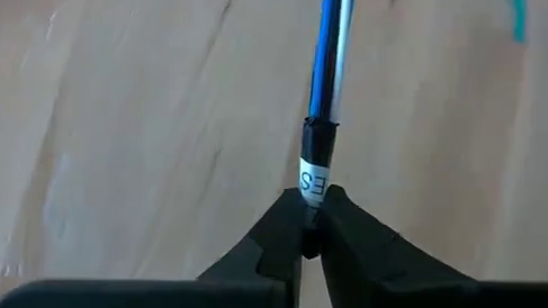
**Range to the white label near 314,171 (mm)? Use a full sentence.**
The estimated depth of the white label near 314,171 from the camera is 96 mm.

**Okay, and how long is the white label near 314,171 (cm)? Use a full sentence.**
The true length of the white label near 314,171, not its pixel size, is 1.1 cm.

